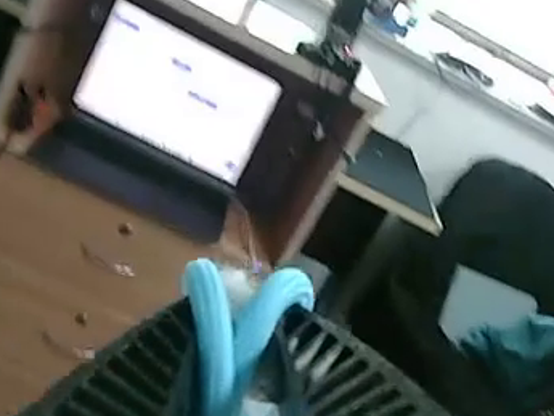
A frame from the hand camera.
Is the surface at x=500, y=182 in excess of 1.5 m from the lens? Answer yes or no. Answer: Yes.
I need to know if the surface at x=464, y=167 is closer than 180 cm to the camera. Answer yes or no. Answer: No.
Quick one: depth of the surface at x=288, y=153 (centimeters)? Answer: Approximately 138.0 cm.
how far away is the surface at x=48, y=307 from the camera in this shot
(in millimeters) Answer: Approximately 1261 mm.
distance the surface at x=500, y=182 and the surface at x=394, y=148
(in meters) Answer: Approximately 0.322 m.
